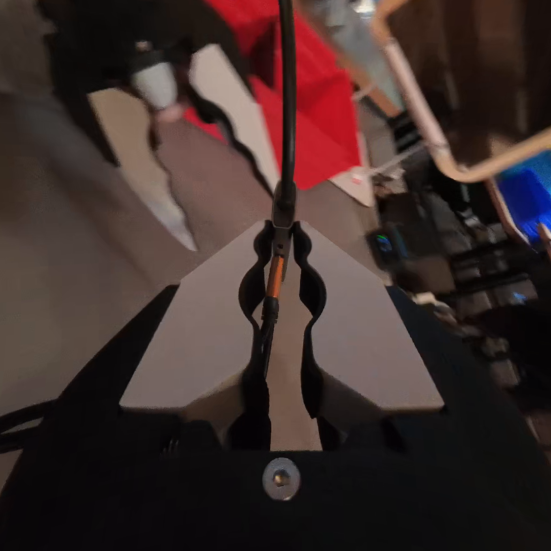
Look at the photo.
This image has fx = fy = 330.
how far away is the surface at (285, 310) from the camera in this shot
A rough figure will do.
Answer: 39 cm
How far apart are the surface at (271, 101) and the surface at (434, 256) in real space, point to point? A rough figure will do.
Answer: 49 cm
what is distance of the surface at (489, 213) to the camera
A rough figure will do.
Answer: 171 cm
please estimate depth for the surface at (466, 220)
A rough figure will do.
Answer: 251 cm
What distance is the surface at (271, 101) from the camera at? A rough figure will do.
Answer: 33 cm
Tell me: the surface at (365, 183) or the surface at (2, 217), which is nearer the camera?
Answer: the surface at (2, 217)
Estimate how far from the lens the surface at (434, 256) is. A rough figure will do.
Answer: 66 cm
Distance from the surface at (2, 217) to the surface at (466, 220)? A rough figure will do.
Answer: 287 cm
